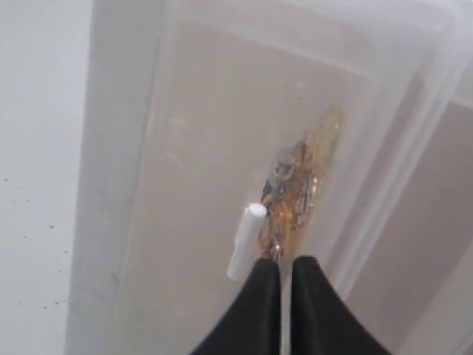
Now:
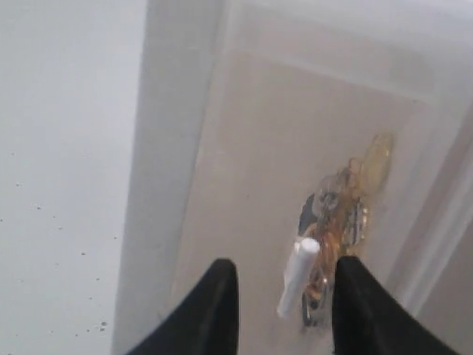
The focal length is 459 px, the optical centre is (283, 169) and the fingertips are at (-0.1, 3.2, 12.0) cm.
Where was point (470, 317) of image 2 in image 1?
[412, 283]
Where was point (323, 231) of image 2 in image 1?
[277, 201]
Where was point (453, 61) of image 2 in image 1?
[393, 38]
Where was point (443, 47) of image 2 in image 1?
[384, 24]
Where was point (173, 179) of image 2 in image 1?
[125, 143]
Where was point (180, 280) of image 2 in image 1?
[135, 242]
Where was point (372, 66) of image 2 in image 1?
[321, 42]
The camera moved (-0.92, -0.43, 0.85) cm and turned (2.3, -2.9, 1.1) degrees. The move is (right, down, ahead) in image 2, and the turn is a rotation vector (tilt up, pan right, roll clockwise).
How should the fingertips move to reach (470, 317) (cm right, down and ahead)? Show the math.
In image 1: (412, 283)
Lens distortion: small
Corrected for the turn = (412, 283) rotated by (-2.3, 2.9, -1.1) degrees = (441, 302)
Shift in x = 441 − 470 = -29 px
Pixels from centre = 441 − 283 = 158 px
Depth = (focal length × move right − pixels from centre × move ahead) / shift = (459 × (-0.92) − 158 × 0.85) / (-29) = (-422.28 − 134.3) / (-29) = -556.58 / (-29) = 19.2 cm
Right of the camera = (x − centre x) × depth / focal length = (470 − 283) × 19.2 / 459 = 7.8 cm
Down from the camera = (y − centre y) × depth / focal length = (317 − 169) × 19.2 / 459 = 6.2 cm
Offset = (right, down, depth) − fingertips = (7.8, 6.2, 19.2) − (-0.1, 3.2, 12.0) = (7.9, 3.0, 7.2) cm
Between the fingers? no
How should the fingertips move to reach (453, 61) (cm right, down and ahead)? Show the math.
In image 1: (393, 38)
Lens distortion: small
Corrected for the turn = (393, 38) rotated by (-2.3, 2.9, -1.1) degrees = (414, 54)
Shift in x = 414 − 453 = -39 px
Pixels from centre = 414 − 283 = 131 px
Depth = (focal length × move right − pixels from centre × move ahead) / shift = (459 × (-0.92) − 131 × 0.85) / (-39) = (-422.28 − 111.35) / (-39) = -533.63 / (-39) = 13.7 cm
Right of the camera = (x − centre x) × depth / focal length = (453 − 283) × 13.7 / 459 = 5.1 cm
Down from the camera = (y − centre y) × depth / focal length = (61 − 169) × 13.7 / 459 = -3.2 cm
Offset = (right, down, depth) − fingertips = (5.1, -3.2, 13.7) − (-0.1, 3.2, 12.0) = (5.2, -6.4, 1.7) cm
Between the fingers? no
